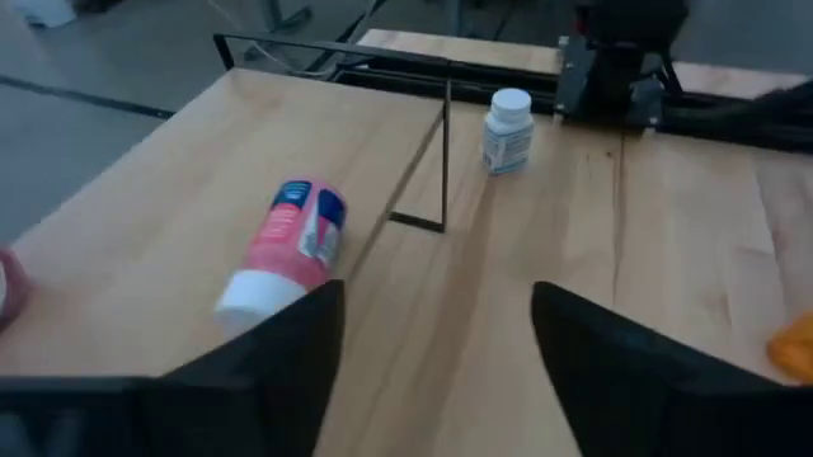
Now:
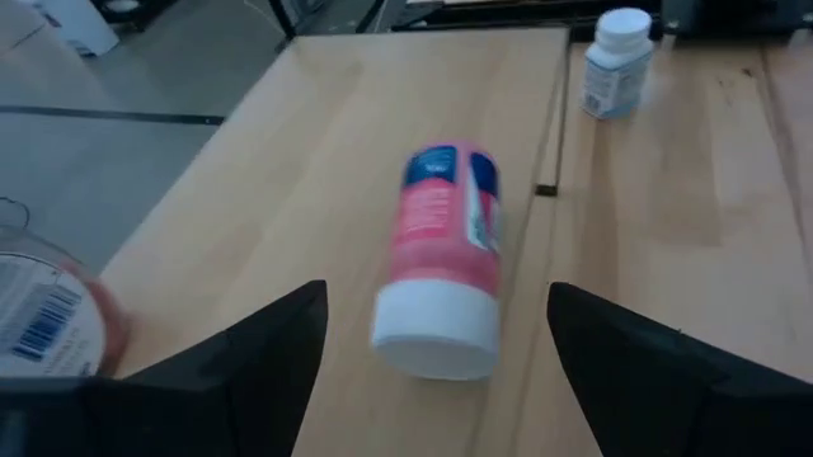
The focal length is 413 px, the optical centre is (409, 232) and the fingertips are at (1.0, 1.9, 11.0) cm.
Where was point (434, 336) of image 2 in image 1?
[244, 306]
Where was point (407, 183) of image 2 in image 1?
[274, 203]
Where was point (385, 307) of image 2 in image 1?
[230, 287]
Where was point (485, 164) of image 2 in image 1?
[332, 199]
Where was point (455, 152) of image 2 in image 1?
[310, 187]
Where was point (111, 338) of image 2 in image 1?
[9, 301]
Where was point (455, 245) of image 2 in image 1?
[288, 251]
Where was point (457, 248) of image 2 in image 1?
[289, 253]
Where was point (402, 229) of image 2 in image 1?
[259, 235]
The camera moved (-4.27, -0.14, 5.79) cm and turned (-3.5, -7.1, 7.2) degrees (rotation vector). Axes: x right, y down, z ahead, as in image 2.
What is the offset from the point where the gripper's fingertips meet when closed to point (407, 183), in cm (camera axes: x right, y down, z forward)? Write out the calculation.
Same point in image 1: (274, 203)
Lens distortion: small
Corrected for the turn = (274, 203) rotated by (3.5, 7.1, -7.2) degrees = (324, 192)
Shift in x = 324 - 407 = -83 px
Pixels from centre = 324 - 409 = -85 px
Depth = (focal length * move right - pixels from centre * move ahead) / shift = (413 * (-4.27) - (-85) * 5.79) / (-83) = (-1763.51 - (-492.15)) / (-83) = -1271.36 / (-83) = 15.3 cm
Right of the camera = (x - centre x) * depth / focal length = (407 - 409) * 15.3 / 413 = -0.1 cm
Down from the camera = (y - centre y) * depth / focal length = (183 - 232) * 15.3 / 413 = -1.8 cm
Offset = (right, down, depth) - fingertips = (-0.1, -1.8, 15.3) - (1.0, 1.9, 11.0) = (-1.1, -3.7, 4.3) cm
Would closing now pinch that exact spot? no
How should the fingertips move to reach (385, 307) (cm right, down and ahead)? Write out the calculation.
Same point in image 1: (230, 287)
Lens distortion: small
Corrected for the turn = (230, 287) rotated by (3.5, 7.1, -7.2) degrees = (295, 277)
Shift in x = 295 - 385 = -90 px
Pixels from centre = 295 - 409 = -114 px
Depth = (focal length * move right - pixels from centre * move ahead) / shift = (413 * (-4.27) - (-114) * 5.79) / (-90) = (-1763.51 - (-660.06)) / (-90) = -1103.45 / (-90) = 12.3 cm
Right of the camera = (x - centre x) * depth / focal length = (385 - 409) * 12.3 / 413 = -0.7 cm
Down from the camera = (y - centre y) * depth / focal length = (307 - 232) * 12.3 / 413 = 2.2 cm
Offset = (right, down, depth) - fingertips = (-0.7, 2.2, 12.3) - (1.0, 1.9, 11.0) = (-1.7, 0.3, 1.3) cm
Would closing now pinch that exact spot? maybe
